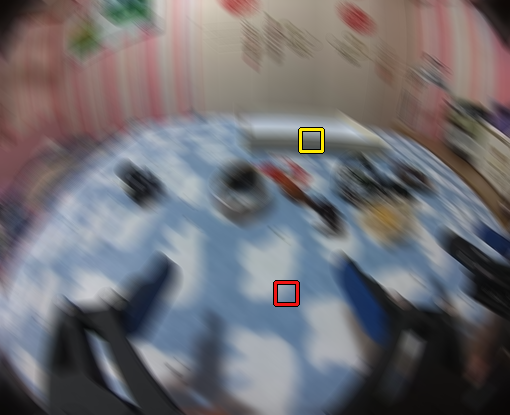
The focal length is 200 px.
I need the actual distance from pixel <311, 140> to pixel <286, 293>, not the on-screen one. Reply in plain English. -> Best guess: 11.4 in.
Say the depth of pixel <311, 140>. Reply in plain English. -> 13.8 in from the camera.
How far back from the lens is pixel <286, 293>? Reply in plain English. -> Estimated at 5.9 in.
